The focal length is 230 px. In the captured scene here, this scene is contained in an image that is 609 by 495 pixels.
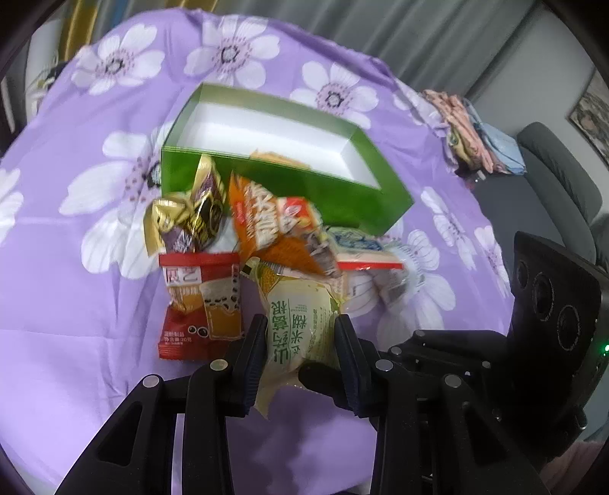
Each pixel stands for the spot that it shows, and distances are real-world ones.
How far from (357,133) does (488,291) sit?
438mm

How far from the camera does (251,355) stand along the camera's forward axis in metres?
0.086

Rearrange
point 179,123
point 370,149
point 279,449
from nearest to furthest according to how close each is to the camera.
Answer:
1. point 279,449
2. point 179,123
3. point 370,149

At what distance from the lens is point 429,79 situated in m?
0.851

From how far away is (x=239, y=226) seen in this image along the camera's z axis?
143mm

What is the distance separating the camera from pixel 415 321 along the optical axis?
0.238 meters

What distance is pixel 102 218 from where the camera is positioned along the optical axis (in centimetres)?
15.3

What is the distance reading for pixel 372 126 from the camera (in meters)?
0.546

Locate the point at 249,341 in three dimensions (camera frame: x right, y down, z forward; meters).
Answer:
(-0.022, 0.034, 0.093)

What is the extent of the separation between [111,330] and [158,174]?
17.0cm

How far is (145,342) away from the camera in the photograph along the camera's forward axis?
0.124 meters

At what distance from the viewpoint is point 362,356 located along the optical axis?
83 millimetres

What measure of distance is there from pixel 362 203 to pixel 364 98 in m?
0.478

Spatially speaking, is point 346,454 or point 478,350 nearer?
point 478,350

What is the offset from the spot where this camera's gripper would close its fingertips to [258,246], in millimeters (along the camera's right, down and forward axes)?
(-26, -43, 7)

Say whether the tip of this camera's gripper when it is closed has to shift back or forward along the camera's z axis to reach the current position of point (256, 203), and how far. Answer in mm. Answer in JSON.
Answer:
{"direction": "forward", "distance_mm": 20}

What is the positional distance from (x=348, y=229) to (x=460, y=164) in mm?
788

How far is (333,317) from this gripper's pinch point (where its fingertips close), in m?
0.019

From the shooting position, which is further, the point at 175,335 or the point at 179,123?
the point at 179,123

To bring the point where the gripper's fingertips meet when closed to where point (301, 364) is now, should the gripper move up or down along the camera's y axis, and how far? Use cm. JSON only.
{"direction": "down", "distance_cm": 1.8}

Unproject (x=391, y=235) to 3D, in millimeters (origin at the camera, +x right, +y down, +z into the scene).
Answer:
(127, -36, 315)

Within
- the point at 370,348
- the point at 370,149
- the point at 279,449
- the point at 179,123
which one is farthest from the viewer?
the point at 370,149

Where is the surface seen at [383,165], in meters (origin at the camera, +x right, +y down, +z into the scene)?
(0.114, -0.134, 0.297)

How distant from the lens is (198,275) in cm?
15.6

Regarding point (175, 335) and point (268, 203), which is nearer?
point (175, 335)

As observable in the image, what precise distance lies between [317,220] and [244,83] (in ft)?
1.650

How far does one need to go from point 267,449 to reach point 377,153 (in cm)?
36.4
